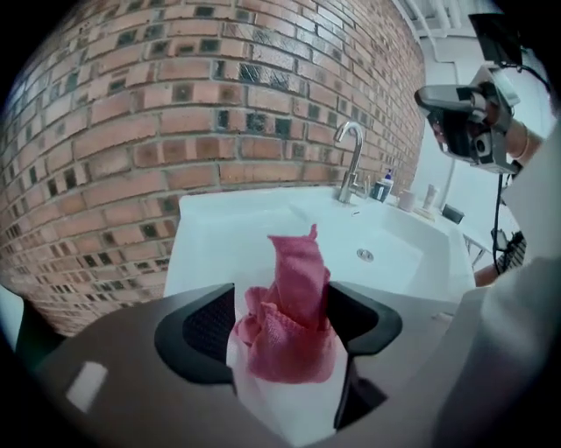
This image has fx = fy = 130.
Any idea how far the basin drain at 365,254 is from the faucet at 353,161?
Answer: approx 12.3 inches
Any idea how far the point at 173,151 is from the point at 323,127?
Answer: approx 16.5 inches
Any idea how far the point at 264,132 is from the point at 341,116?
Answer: approx 11.5 inches
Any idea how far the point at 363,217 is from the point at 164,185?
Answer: approx 24.7 inches
